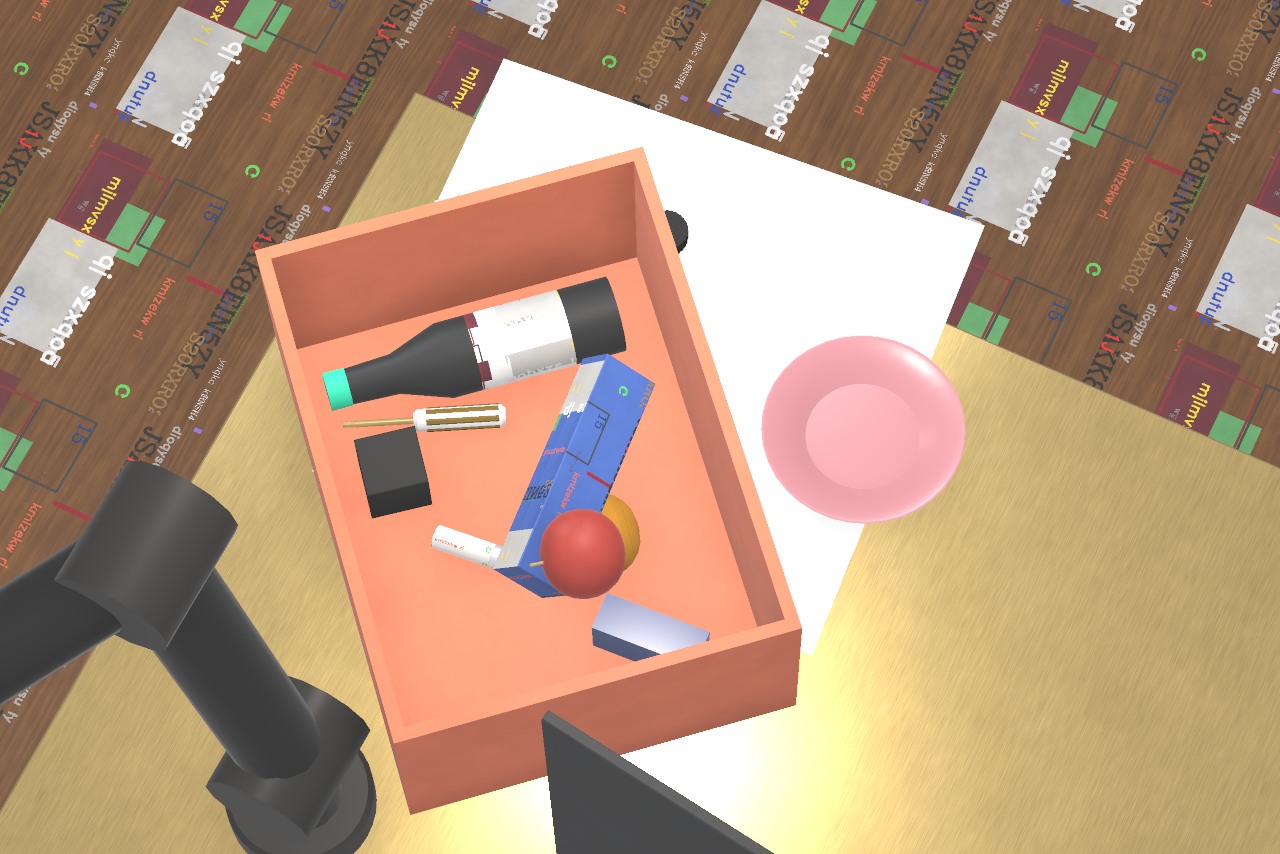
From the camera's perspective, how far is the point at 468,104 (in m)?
4.085

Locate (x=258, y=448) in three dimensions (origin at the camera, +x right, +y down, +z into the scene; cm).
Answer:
(-29.5, 1.7, 293.5)

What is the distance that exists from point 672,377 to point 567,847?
46.7 centimetres

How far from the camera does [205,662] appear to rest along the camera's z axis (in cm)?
250.3

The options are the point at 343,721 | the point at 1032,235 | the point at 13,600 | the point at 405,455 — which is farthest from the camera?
the point at 1032,235

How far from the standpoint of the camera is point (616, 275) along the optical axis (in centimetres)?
298.5

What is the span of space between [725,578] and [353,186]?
1277 mm

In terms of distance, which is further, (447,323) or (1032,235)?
(1032,235)

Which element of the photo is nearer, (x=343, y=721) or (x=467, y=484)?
(x=343, y=721)

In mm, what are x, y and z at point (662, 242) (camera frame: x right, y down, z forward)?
(17, -137, 2811)

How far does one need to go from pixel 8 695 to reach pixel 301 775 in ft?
0.993

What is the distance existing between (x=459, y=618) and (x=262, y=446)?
212mm

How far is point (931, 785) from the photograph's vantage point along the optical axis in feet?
9.261

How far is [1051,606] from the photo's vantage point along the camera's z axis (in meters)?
2.877

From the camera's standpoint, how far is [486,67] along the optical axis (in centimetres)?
410.3

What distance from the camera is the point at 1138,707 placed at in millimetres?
2845

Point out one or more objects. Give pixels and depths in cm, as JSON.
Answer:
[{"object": "plate", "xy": [863, 429], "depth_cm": 293.0}, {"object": "block", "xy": [393, 472], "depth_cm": 287.1}]

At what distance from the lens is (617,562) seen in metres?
2.744
